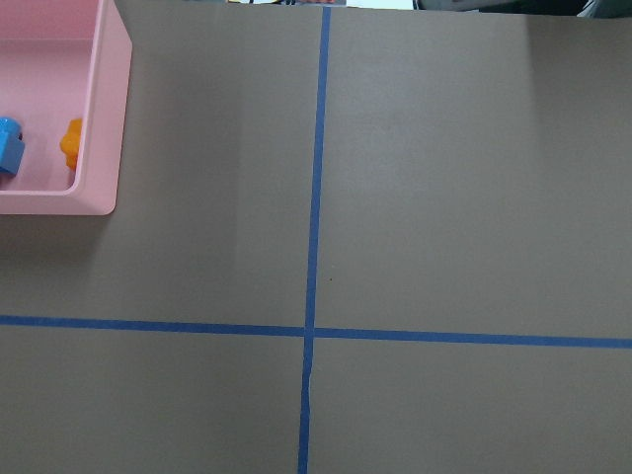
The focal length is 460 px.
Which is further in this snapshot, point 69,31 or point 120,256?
point 69,31

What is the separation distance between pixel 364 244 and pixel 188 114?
0.844ft

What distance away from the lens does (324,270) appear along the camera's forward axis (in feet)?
1.63

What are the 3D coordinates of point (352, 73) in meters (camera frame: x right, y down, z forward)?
(0.042, -0.196, 0.552)

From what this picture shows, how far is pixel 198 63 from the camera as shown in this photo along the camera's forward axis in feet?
1.81

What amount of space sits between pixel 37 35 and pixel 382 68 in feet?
1.37

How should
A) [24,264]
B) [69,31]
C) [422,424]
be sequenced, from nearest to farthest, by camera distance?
[422,424]
[24,264]
[69,31]

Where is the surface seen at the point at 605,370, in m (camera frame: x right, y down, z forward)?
(0.303, 0.142, 0.477)

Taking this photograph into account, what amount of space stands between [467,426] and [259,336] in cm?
23.1

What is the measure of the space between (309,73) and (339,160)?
11.7 centimetres

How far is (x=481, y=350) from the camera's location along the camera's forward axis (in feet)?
1.58

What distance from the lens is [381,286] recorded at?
494 mm

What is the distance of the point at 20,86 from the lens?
0.54 meters

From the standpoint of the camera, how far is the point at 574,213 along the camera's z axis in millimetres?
515

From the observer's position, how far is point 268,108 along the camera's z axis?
21.25 inches

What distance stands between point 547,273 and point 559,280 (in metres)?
0.01

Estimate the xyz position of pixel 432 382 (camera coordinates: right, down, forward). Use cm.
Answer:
(11.9, 15.2, 47.2)

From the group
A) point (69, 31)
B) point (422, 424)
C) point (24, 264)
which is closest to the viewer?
point (422, 424)

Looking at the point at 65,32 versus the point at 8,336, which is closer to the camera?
the point at 8,336

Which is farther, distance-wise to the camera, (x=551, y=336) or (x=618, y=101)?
(x=618, y=101)

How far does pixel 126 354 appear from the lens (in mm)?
474

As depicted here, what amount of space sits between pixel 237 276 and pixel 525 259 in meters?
0.32

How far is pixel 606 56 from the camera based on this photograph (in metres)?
0.56
